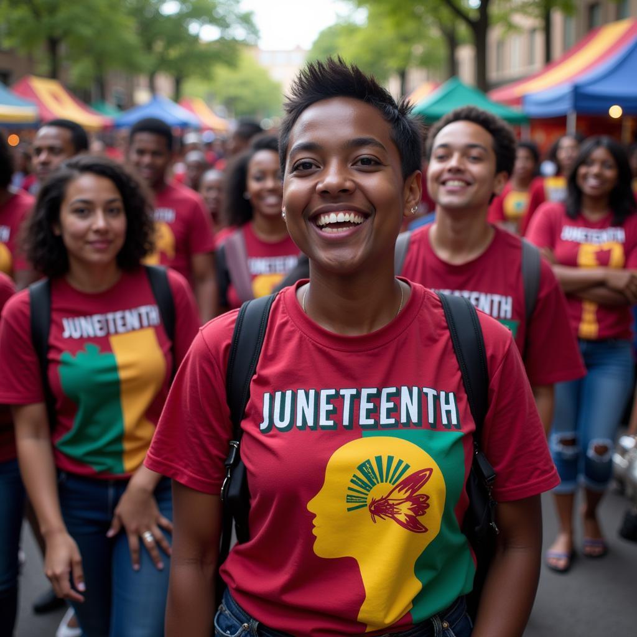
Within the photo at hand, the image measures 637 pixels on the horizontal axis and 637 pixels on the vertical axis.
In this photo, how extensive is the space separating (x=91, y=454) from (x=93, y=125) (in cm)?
2267

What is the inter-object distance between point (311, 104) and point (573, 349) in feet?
5.45

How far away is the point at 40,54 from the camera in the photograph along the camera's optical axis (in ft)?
107

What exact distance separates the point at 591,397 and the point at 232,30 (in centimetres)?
4628

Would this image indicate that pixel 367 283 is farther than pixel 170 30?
No

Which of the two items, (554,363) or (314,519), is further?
(554,363)

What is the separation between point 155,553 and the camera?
254 cm

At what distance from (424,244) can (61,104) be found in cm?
2324

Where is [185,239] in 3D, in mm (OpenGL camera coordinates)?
(-851, 508, -4816)

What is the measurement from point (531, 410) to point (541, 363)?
1198mm

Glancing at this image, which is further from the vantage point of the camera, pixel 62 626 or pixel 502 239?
pixel 62 626

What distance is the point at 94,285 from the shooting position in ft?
9.32

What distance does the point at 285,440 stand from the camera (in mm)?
1657

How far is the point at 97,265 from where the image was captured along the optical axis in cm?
285

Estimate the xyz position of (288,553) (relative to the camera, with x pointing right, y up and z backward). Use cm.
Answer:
(-7, -53, -169)

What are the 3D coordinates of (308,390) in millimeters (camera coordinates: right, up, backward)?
(-23, -162, -1695)

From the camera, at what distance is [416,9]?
67.2 feet

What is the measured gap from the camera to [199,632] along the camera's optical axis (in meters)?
1.81

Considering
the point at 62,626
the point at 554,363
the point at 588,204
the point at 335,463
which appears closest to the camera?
the point at 335,463

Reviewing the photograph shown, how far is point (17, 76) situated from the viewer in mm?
37219

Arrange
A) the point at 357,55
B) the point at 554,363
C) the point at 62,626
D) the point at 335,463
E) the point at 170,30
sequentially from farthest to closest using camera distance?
the point at 170,30 → the point at 357,55 → the point at 62,626 → the point at 554,363 → the point at 335,463

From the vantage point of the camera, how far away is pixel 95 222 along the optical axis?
285cm

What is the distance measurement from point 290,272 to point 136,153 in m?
2.69
